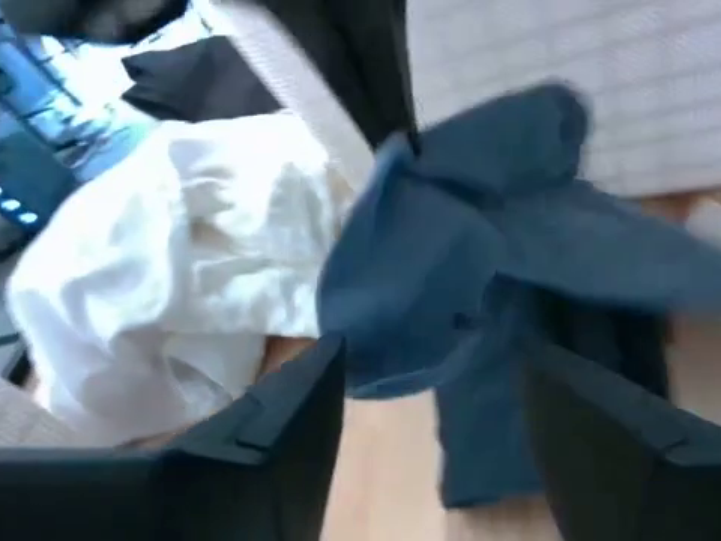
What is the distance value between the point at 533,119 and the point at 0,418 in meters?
0.303

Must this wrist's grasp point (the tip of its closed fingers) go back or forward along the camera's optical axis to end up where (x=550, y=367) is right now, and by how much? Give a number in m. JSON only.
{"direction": "back", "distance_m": 0.025}

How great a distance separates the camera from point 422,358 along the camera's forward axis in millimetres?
130

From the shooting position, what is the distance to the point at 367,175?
1.226ft

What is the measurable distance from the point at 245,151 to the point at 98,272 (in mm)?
146

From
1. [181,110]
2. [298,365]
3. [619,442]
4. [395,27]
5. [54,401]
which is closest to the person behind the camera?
[619,442]

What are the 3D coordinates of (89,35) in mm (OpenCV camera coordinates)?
(-82, -71, 150)

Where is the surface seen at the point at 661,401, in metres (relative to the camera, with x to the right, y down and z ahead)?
(0.044, 0.019, 0.069)

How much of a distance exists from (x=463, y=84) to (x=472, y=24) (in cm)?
3.7

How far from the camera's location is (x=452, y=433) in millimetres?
241

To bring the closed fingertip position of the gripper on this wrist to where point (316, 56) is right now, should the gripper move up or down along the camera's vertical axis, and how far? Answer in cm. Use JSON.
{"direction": "up", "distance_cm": 7.9}

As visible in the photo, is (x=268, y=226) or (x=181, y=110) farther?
(x=181, y=110)

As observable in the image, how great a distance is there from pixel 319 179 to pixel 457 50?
0.157 metres

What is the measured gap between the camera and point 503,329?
0.814ft

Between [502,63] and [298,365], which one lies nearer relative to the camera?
[298,365]

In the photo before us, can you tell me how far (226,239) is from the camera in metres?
0.374

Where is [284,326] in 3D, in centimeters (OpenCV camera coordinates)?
(-5.7, 4.2, 36.8)

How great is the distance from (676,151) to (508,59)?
0.120 meters

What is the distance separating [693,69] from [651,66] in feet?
0.067

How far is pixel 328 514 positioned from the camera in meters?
0.297

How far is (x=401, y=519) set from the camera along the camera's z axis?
27.5 centimetres

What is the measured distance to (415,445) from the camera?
298 millimetres

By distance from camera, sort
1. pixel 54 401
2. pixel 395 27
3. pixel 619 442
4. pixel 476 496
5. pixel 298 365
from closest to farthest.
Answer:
1. pixel 619 442
2. pixel 298 365
3. pixel 395 27
4. pixel 476 496
5. pixel 54 401

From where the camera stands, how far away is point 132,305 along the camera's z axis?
336 mm

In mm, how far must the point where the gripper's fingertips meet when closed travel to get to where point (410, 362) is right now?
21

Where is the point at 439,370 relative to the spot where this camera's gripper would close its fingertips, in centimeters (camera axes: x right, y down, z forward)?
(0.7, 0.7, 2.6)

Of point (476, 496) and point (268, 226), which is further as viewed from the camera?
point (268, 226)
